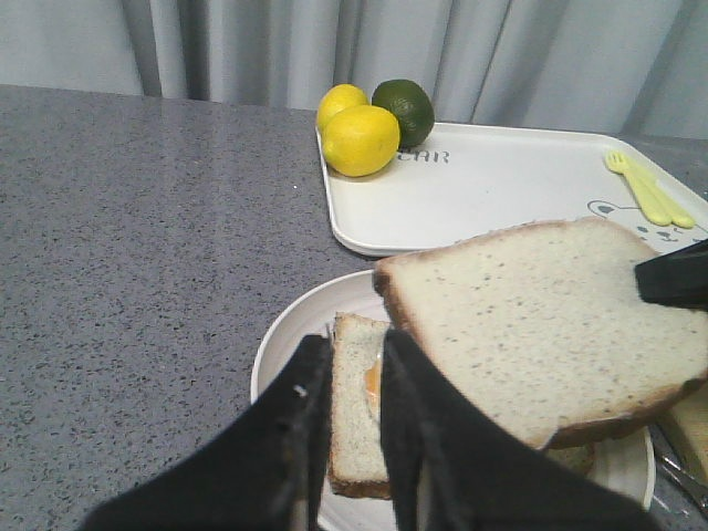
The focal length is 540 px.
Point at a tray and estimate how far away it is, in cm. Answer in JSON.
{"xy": [476, 179], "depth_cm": 54.3}
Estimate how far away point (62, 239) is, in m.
0.388
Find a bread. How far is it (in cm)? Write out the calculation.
Pixel: (529, 314)
Opposite edges: (523, 226), (575, 444)
Apparent span = √((575 − 523)² + (444 − 226)²) = 224 px
Physical span ≈ 10.3 cm
Depth = focal length × physical span / apparent span = 540 × 10.3 / 224 = 24.8 cm
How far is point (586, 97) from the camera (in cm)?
73.8
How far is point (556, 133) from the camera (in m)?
0.652
